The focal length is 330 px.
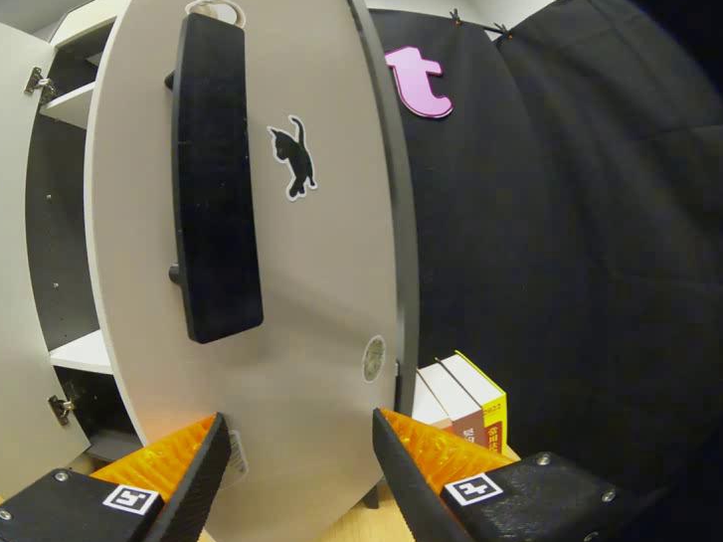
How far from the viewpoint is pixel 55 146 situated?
0.965 ft

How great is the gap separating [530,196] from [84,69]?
1.152 metres

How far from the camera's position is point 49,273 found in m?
0.307

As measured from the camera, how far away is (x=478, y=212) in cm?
82.6

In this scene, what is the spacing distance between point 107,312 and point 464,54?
3.886 feet

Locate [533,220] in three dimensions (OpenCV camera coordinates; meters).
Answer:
(0.515, -0.161, 0.827)

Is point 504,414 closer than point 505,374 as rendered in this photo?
Yes

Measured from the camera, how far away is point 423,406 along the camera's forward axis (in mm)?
386

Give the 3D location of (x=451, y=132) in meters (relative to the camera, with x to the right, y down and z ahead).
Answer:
(0.275, -0.435, 0.804)

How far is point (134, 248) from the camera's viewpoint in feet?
0.314

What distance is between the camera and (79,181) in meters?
0.379

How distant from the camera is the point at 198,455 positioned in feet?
0.296

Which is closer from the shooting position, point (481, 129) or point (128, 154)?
point (128, 154)

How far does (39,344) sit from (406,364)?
502mm

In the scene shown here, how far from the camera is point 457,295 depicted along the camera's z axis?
84.4cm

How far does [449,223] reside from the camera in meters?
0.825

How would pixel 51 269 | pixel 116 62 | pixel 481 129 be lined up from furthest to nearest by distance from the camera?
pixel 481 129
pixel 51 269
pixel 116 62

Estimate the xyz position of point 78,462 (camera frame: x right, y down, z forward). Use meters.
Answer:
(-0.439, 0.381, 0.267)

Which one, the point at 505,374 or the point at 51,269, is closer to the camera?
the point at 51,269

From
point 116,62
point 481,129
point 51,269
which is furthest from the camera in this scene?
point 481,129

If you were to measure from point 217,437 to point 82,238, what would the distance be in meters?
0.537

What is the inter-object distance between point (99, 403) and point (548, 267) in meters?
1.158

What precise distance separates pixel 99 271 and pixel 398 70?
39.00 inches
